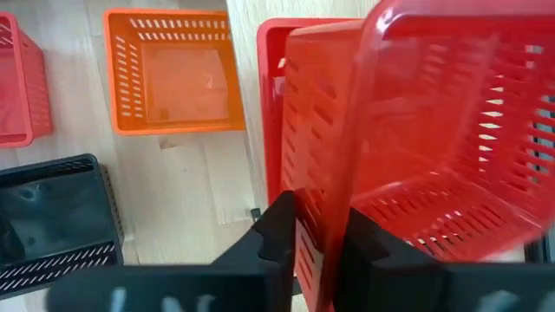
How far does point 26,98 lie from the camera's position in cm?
24.8

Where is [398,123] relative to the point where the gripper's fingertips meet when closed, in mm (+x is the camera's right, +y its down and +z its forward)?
(62, -39, 59)

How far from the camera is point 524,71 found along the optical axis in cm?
15.9

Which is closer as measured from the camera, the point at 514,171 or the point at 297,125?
the point at 297,125

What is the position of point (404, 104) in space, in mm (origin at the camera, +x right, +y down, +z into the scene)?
(75, -31, 165)

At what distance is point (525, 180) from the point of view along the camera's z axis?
0.547 feet

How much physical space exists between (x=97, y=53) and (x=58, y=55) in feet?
0.121

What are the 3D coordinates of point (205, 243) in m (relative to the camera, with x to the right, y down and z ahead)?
(-0.087, 0.102, 0.334)

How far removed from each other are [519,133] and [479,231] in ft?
0.212

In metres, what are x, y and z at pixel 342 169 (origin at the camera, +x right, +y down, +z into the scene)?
(0.017, 0.003, 0.072)

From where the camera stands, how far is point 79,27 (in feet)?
0.950

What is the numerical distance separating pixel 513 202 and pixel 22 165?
42.7cm

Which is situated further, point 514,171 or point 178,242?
point 178,242

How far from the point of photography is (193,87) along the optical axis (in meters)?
0.316

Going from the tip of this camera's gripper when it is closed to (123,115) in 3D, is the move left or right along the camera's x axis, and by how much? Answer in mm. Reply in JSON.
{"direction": "left", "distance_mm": 159}

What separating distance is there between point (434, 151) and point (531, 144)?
49mm

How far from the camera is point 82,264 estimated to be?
285 millimetres

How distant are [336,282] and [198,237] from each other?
0.283 m

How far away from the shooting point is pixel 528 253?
1.400ft

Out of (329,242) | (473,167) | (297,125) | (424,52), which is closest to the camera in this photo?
(329,242)

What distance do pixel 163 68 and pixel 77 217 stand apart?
18.6 cm

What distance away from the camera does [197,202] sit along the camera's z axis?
0.328 m

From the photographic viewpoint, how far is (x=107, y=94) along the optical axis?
30.0 cm

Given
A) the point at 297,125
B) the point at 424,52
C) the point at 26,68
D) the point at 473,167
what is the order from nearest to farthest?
1. the point at 297,125
2. the point at 424,52
3. the point at 473,167
4. the point at 26,68

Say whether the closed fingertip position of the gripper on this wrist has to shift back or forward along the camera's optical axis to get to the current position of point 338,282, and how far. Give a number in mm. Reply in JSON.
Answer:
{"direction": "back", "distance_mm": 31}

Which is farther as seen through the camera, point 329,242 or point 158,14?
point 158,14

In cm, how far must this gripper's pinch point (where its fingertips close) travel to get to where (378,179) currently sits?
8.7
